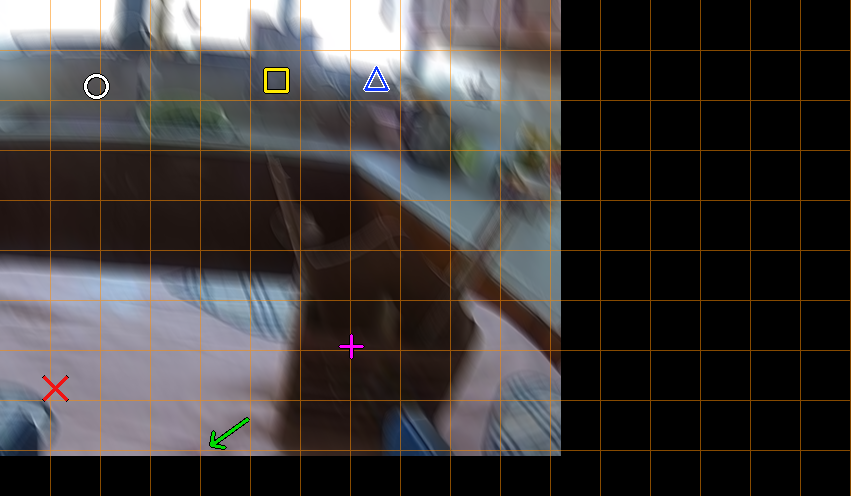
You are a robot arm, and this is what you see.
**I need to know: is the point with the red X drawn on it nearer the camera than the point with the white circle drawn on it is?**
Yes

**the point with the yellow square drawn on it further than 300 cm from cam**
No

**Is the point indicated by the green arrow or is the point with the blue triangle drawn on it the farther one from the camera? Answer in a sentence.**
As for the point indicated by the green arrow and the point with the blue triangle drawn on it, the farther away is the point with the blue triangle drawn on it.

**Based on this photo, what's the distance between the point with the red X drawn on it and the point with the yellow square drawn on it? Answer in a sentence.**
Going straight from the point with the red X drawn on it to the point with the yellow square drawn on it covers 156.7 cm.

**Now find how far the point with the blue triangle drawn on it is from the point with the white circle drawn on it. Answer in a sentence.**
distance from the point with the white circle drawn on it to the point with the blue triangle drawn on it is roughly 104.7 cm

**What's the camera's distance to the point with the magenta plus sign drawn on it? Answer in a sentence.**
In camera coordinates, the point with the magenta plus sign drawn on it has a depth of 36.9 cm.

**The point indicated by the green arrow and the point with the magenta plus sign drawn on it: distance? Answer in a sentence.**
A straight line from the point indicated by the green arrow to the point with the magenta plus sign drawn on it would be 14.4 cm long.

